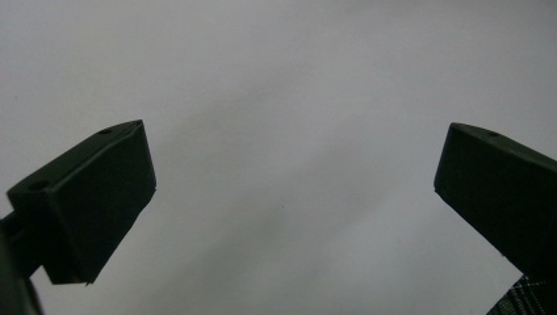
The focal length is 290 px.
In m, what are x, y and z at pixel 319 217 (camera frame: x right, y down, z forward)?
(0.023, 0.033, 0.159)

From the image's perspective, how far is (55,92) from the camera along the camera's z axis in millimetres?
191

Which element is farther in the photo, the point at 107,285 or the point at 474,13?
the point at 474,13

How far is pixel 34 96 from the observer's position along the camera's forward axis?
0.623 ft

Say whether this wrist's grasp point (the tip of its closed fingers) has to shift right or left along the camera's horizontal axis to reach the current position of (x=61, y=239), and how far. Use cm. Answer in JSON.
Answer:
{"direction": "left", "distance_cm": 4.8}

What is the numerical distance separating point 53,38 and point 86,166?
217mm

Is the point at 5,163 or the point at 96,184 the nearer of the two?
the point at 96,184

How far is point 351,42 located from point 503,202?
173 mm

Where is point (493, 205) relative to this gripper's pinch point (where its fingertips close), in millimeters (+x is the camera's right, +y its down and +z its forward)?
(51, 17, -35)

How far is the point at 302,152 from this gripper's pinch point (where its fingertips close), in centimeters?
6.8

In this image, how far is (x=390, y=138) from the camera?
0.590ft

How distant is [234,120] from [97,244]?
0.128m

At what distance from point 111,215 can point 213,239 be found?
3.55 inches

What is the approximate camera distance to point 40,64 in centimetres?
20.1

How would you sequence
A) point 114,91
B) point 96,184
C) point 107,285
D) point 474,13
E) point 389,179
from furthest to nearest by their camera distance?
point 474,13 > point 114,91 > point 389,179 > point 107,285 > point 96,184

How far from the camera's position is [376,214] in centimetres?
16.0

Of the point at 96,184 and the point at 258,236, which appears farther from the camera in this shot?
the point at 258,236

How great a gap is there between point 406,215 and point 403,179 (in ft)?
0.072

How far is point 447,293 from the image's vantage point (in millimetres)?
144

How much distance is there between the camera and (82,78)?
0.197 metres

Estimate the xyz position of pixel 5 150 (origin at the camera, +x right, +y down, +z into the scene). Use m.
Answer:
(-0.167, -0.005, 0.173)

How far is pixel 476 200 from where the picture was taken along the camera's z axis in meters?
0.078

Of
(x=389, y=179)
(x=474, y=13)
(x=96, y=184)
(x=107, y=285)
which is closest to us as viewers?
(x=96, y=184)

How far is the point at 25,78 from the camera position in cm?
19.6

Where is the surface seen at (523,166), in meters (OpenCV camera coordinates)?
(0.056, 0.002, 0.064)

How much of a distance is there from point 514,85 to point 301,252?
18.8cm

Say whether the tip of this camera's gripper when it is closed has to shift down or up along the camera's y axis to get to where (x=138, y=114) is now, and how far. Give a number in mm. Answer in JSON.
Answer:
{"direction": "up", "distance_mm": 23}
